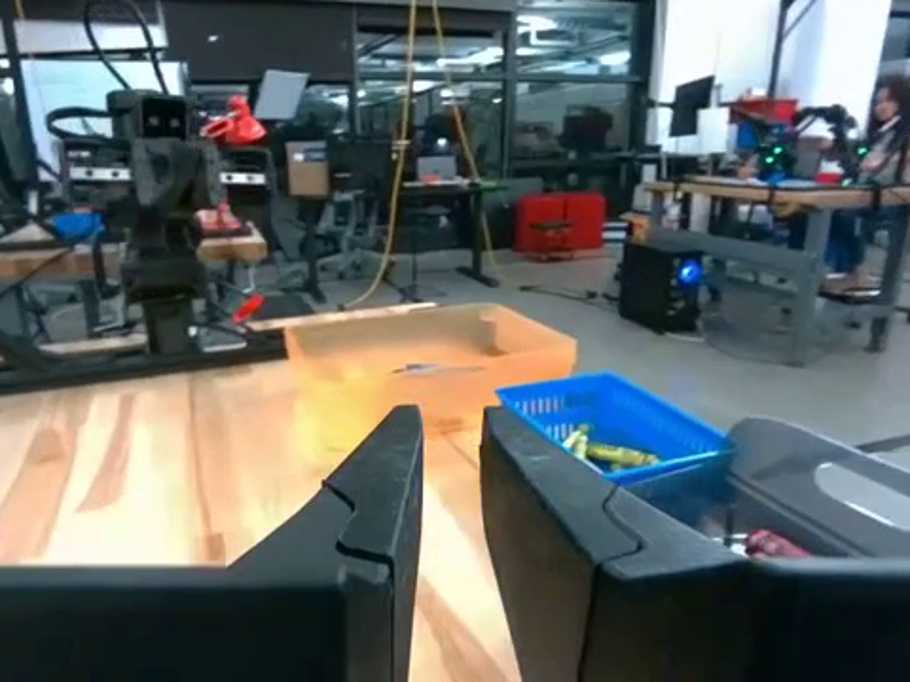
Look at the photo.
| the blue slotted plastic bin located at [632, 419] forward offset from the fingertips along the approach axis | 0.347 m. |
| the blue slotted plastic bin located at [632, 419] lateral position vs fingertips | Right: 0.172 m. |
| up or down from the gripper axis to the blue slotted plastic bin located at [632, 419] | Down. |
